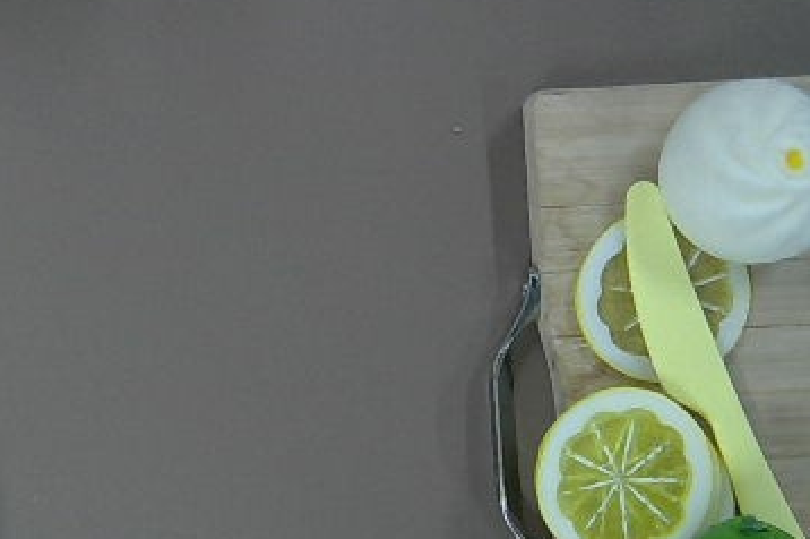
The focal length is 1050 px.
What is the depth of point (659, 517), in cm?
34.1
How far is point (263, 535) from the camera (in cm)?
37.3
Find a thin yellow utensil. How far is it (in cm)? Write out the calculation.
Position in the image: (684, 354)
Opposite edges: (664, 388), (723, 363)
Size in the image = √((723 − 664)² + (388 − 363)²) = 64 px
Real size ≈ 2.1 cm
Depth = focal length × real size ÷ size in the image = 1050 × 2.1 ÷ 64 = 34.5 cm
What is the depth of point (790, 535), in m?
0.33
